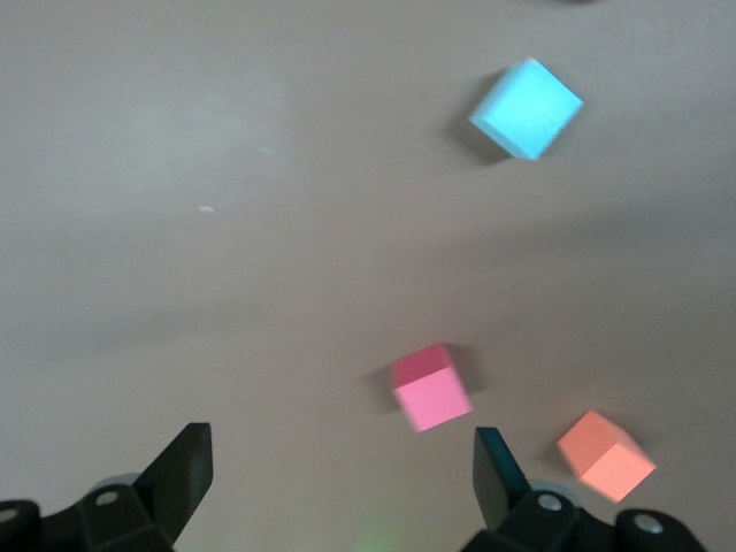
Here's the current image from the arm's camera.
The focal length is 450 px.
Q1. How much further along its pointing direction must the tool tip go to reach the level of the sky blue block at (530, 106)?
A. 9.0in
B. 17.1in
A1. A.

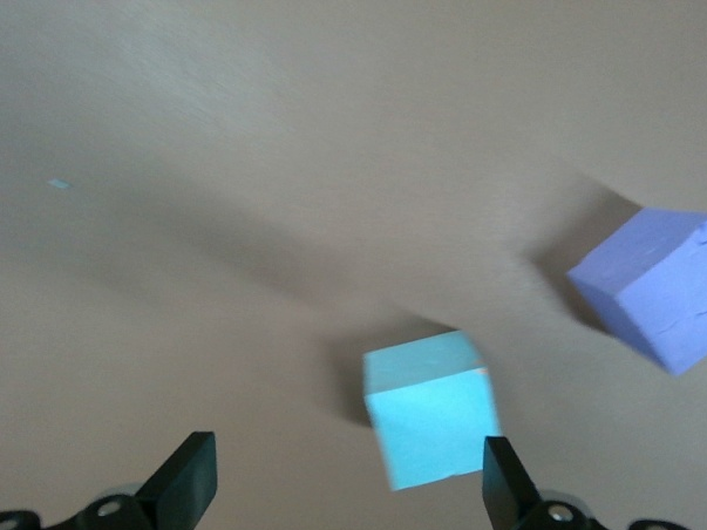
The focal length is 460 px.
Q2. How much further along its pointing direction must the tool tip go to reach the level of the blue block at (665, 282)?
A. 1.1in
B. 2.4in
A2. B.

